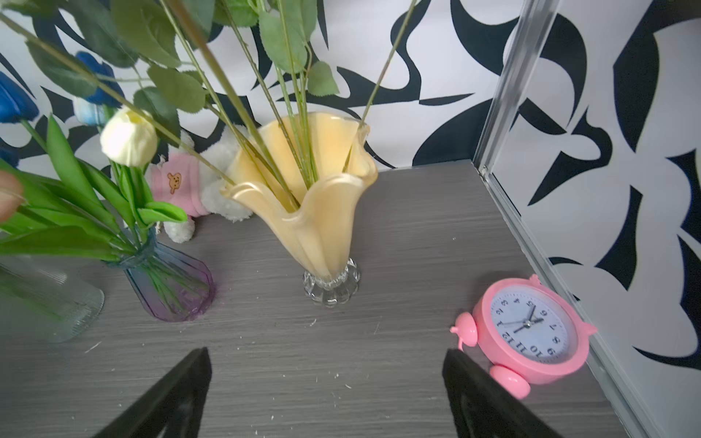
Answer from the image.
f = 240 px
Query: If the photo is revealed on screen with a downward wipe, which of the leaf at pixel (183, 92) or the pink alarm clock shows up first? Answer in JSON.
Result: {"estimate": "the leaf"}
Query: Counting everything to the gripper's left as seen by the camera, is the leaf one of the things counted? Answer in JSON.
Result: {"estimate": "yes"}
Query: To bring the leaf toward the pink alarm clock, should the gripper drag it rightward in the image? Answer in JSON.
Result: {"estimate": "yes"}
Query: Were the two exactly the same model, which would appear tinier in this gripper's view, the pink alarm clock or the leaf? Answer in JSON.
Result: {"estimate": "the pink alarm clock"}
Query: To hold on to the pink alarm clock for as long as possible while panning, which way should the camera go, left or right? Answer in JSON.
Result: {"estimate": "right"}
